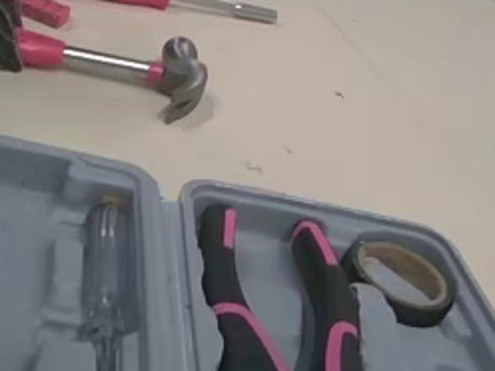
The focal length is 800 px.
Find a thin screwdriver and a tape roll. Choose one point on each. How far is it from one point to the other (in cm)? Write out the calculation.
Thin screwdriver: pixel (100, 328), depth: about 23.6 cm
Tape roll: pixel (406, 274), depth: about 31.9 cm
Difference across the image: about 11.1 cm
Depth difference = 31.9 - 23.6 = 8.3 cm
Distance = sqrt(difference across the image^2 + depth difference^2) = sqrt(11.1^2 + 8.3^2) = 13.9 cm
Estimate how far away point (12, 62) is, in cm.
38.3
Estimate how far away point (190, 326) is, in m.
0.24
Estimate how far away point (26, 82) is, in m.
0.38
